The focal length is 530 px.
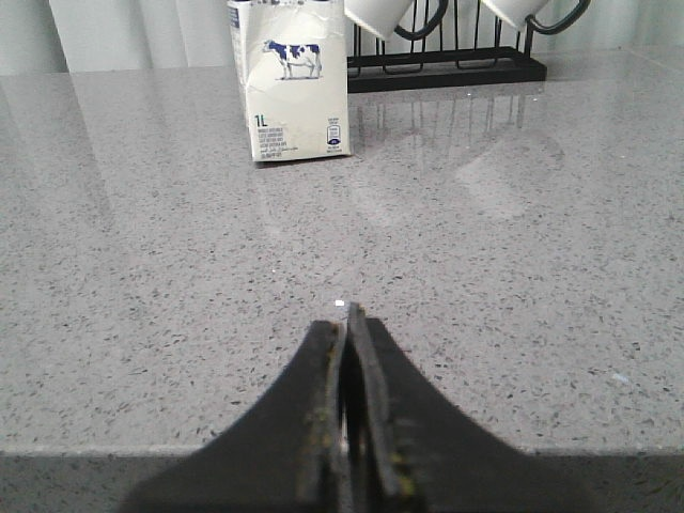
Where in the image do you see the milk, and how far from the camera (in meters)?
(290, 92), 0.369 meters

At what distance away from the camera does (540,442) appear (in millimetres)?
172

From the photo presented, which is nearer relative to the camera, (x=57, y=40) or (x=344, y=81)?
(x=344, y=81)

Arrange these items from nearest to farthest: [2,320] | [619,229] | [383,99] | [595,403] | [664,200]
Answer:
[595,403], [2,320], [619,229], [664,200], [383,99]

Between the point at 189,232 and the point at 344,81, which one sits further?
the point at 344,81

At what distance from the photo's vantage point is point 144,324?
9.27 inches

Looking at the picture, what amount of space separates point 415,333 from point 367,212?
0.12 metres

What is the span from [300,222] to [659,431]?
0.20 meters

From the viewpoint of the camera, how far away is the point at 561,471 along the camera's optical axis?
170mm

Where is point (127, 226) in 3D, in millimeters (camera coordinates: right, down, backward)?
(-130, -5, -321)

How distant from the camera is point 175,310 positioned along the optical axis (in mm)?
243

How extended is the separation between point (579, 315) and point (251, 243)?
6.68 inches

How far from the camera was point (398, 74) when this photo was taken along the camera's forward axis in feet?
1.96

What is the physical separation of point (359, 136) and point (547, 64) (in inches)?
13.20

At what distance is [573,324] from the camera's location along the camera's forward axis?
221mm

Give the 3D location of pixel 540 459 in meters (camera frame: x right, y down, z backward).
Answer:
(0.063, 0.071, -0.169)

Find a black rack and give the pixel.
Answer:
[449, 65]

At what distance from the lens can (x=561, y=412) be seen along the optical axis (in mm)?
182

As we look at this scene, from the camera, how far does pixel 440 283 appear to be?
251 millimetres
